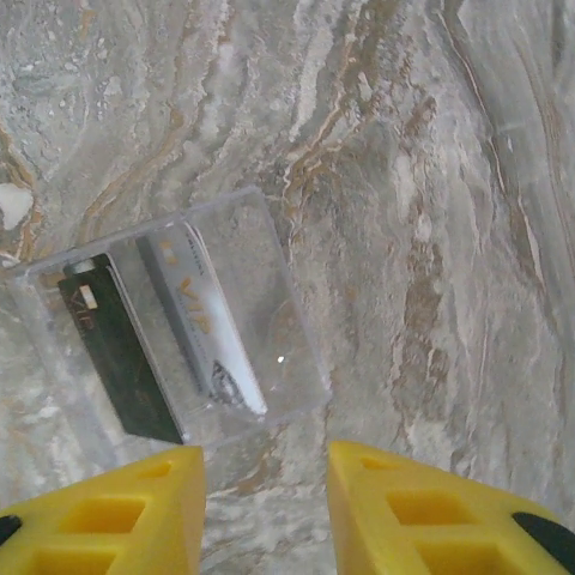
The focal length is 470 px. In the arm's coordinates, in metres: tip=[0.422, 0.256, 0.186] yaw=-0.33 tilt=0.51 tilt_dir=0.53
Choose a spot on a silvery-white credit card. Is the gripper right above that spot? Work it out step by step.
Silvery-white credit card: pixel (207, 324)
Where the gripper would land: (156, 339)
Error right in the picture ≈ 0.016 m
Error up in the picture ≈ 0.014 m
Picture right, in the arm's axes = (cos(yaw), sin(yaw)) = (cos(-0.33), sin(-0.33)) = (0.946, -0.324)
Picture up, in the arm's axes = (-sin(yaw), cos(yaw)) = (0.324, 0.946)
Move = error right × picture right + error up × picture up = 0.016 × (0.946, -0.324) + 0.014 × (0.324, 0.946) = (0.020, 0.008) m
New position = tip + move = (0.422, 0.256) + (0.020, 0.008) = (0.442, 0.264) m
Length of the move = √(0.020² + 0.008²) = 0.022 m
Lined up (within 0.02 m)? 0.022 ≥ 0.02, so no
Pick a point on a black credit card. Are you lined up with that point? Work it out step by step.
Black credit card: pixel (116, 353)
Where the gripper would land: (156, 339)
Error right in the picture ≈ -0.022 m
Error up in the picture ≈ 0.000 m
Picture right, in the arm's axes = (cos(yaw), sin(yaw)) = (cos(-0.33), sin(-0.33)) = (0.946, -0.324)
Picture up, in the arm's axes = (-sin(yaw), cos(yaw)) = (0.324, 0.946)
Move = error right × picture right + error up × picture up = -0.022 × (0.946, -0.324) + 0.000 × (0.324, 0.946) = (-0.021, 0.007) m
New position = tip + move = (0.422, 0.256) + (-0.021, 0.007) = (0.401, 0.263) m
Length of the move = √((-0.021)² + 0.007²) = 0.022 m
Lined up (within 0.02 m)? 0.022 ≥ 0.02, so no
